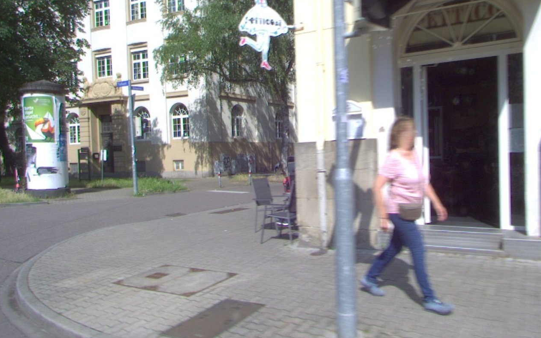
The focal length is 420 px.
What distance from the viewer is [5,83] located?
57.7ft

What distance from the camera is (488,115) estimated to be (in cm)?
1448

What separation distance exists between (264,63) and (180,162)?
23.7 meters

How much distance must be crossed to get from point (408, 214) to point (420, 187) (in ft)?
0.99

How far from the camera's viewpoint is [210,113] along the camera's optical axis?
92.3 ft

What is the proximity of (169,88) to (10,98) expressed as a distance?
10.1 m

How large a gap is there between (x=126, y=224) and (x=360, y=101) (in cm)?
673

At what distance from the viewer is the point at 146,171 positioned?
30393 mm

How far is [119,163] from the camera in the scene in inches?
1220

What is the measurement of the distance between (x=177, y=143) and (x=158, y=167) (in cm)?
230

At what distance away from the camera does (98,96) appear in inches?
1250

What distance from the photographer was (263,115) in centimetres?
3302

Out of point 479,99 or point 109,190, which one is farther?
point 109,190

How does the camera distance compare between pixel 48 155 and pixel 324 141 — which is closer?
pixel 324 141

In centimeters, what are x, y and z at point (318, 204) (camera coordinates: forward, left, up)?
(619, -72, -51)

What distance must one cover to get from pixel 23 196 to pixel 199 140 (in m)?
13.7

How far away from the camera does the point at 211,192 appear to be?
1861 centimetres

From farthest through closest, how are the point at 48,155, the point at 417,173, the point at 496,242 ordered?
the point at 48,155 > the point at 496,242 > the point at 417,173

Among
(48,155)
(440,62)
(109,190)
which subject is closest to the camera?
(440,62)

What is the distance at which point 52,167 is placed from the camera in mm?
16693

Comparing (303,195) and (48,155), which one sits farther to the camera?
(48,155)

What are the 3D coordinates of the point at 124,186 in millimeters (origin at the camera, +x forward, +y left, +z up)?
(22012, 7395, -842)

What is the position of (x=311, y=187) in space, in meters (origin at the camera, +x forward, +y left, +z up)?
(6.32, -0.63, -0.26)
